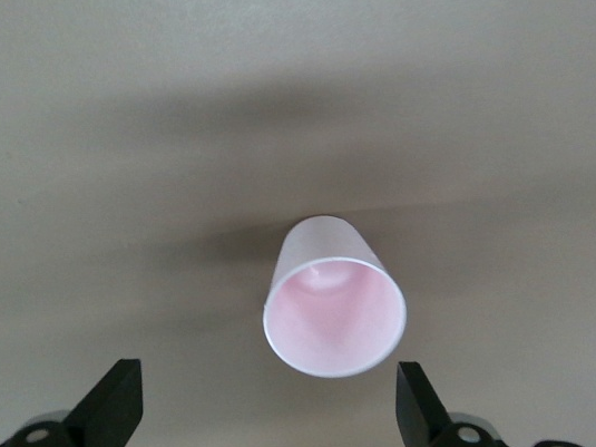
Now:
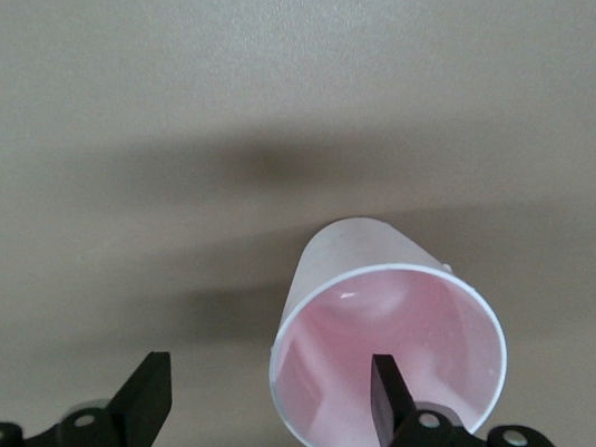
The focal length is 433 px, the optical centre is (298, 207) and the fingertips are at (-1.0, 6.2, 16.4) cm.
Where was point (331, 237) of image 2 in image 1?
[307, 231]
